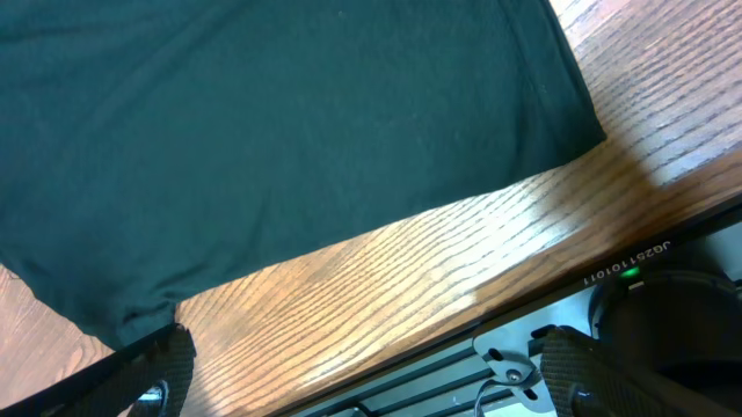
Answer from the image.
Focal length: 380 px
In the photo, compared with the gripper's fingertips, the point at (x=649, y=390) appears lower.
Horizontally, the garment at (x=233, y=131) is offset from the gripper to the left.
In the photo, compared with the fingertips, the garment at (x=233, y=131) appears higher.
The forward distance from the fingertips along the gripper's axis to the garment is 20.0 centimeters.
